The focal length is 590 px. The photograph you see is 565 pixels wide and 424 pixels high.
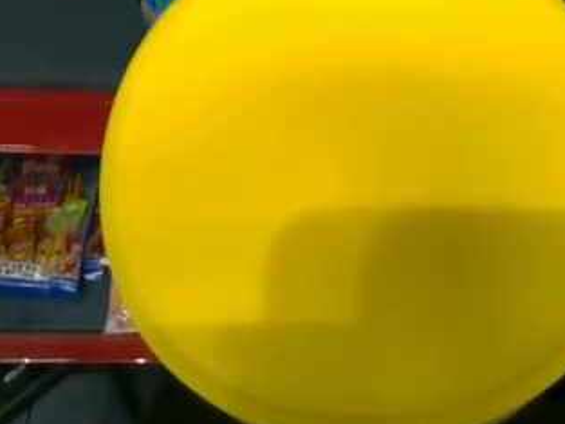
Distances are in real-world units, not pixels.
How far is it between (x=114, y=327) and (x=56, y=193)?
198 mm

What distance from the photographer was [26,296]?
755 millimetres

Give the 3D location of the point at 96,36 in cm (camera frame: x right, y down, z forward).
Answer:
(-12.1, -11.5, 40.7)

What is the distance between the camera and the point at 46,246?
0.76 m

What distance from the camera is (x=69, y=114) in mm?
383

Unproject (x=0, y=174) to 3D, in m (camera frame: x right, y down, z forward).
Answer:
(-0.369, -0.049, 0.813)

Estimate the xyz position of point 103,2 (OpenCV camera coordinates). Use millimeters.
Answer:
(-122, -145, 428)

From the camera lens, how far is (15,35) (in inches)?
16.00

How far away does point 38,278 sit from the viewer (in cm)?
74.2

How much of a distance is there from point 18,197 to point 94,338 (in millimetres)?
215

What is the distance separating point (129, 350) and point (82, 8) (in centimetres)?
45.4

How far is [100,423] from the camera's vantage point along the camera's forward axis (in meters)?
1.07

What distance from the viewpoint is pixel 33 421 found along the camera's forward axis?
1.07 meters

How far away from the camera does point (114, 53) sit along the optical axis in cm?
39.8

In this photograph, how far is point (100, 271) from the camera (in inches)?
30.27
